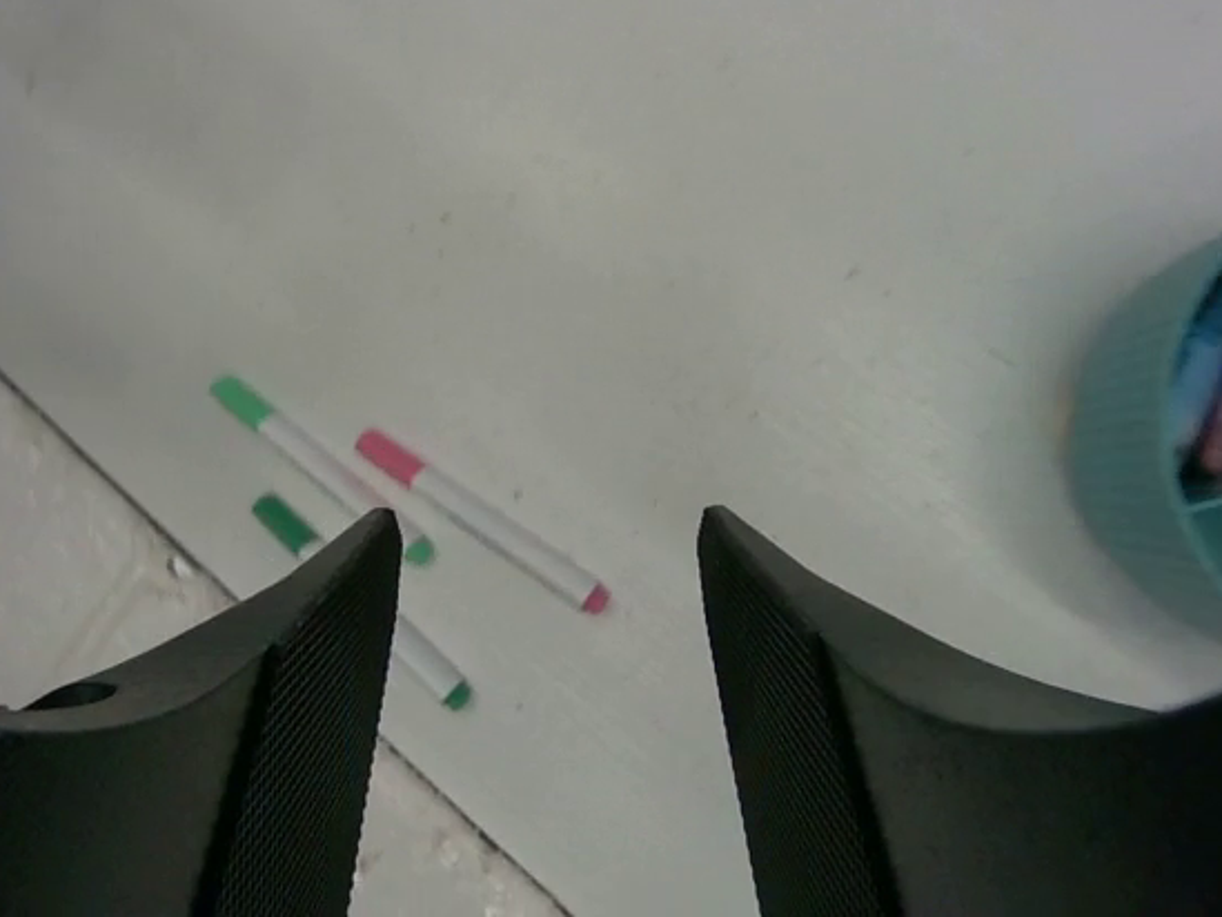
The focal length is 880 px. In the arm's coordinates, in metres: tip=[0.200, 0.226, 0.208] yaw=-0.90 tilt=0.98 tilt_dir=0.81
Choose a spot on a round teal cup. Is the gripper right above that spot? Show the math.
Round teal cup: pixel (1187, 550)
Going straight down, the gripper lands at: (658, 485)
Offset right in the image ≈ 0.150 m
Offset up in the image ≈ -0.017 m
Image right, in the arm's axes = (cos(yaw), sin(yaw)) = (cos(-0.90), sin(-0.90)) = (0.622, -0.783)
Image up, in the arm's axes = (-sin(yaw), cos(yaw)) = (0.783, 0.622)
Move = offset right · image right + offset up · image up = 0.150 · (0.622, -0.783) + (-0.017) · (0.783, 0.622) = (0.080, -0.128) m
Target = tip + move = (0.200, 0.226) + (0.080, -0.128) = (0.280, 0.098) m
Distance to move = √(0.080² + (-0.128)²) = 0.151 m
Lined up (within 0.02 m)? 0.151 ≥ 0.02, so no
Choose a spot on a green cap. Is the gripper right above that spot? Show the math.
Green cap: pixel (232, 392)
Going straight down, the gripper lands at: (658, 485)
Offset right in the image ≈ -0.185 m
Offset up in the image ≈ 0.040 m
Image right, in the arm's axes = (cos(yaw), sin(yaw)) = (cos(-0.90), sin(-0.90)) = (0.622, -0.783)
Image up, in the arm's axes = (-sin(yaw), cos(yaw)) = (0.783, 0.622)
Move = offset right · image right + offset up · image up = -0.185 · (0.622, -0.783) + 0.040 · (0.783, 0.622) = (-0.084, 0.170) m
Target = tip + move = (0.200, 0.226) + (-0.084, 0.170) = (0.116, 0.396) m
Distance to move = √((-0.084)² + 0.170²) = 0.190 m
Lined up (within 0.02 m)? 0.190 ≥ 0.02, so no
